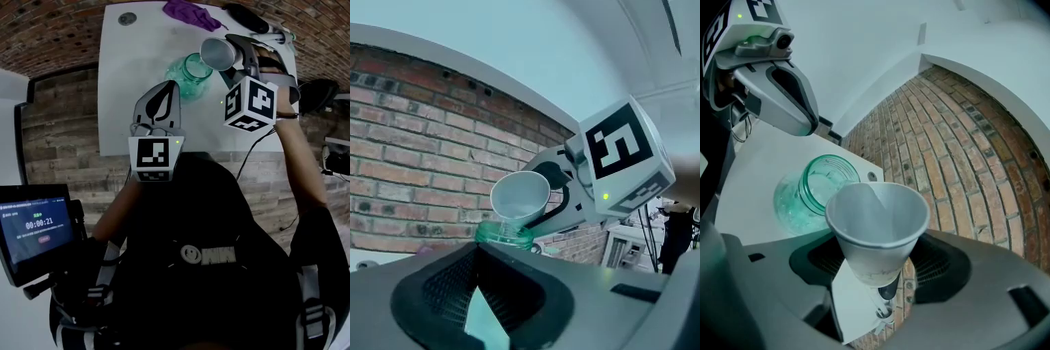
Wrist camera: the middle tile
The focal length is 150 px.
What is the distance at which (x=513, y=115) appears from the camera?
682 millimetres

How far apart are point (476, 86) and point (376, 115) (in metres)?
0.40

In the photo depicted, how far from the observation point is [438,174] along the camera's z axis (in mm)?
448

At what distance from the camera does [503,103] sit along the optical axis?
642mm

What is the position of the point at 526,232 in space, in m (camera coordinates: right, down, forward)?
(0.004, 0.066, 0.172)

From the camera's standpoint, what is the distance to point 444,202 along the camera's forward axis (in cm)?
46.1

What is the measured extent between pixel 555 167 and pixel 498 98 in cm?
54.2

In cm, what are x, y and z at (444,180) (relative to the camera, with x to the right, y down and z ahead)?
(-27.0, 2.0, 46.4)

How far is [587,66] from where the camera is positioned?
3.335ft

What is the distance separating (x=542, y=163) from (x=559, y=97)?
1.981 feet

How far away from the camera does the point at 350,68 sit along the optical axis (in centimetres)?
20.8

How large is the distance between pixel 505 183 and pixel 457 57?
0.45m

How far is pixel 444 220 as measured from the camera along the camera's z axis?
0.46 meters

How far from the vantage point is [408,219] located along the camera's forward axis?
377 mm

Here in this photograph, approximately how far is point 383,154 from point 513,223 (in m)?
0.45

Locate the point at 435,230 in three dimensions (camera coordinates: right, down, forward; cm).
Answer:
(-29.8, 19.7, 43.7)

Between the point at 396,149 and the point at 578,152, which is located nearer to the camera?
the point at 578,152

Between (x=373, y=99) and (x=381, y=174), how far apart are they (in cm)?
25.2

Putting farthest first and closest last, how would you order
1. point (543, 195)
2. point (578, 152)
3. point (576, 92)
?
point (576, 92) > point (543, 195) > point (578, 152)

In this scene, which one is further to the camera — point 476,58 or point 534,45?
point 534,45

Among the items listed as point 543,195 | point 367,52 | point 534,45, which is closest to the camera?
point 543,195

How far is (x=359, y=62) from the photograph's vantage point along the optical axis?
22.5 centimetres

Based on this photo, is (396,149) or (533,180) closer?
(533,180)
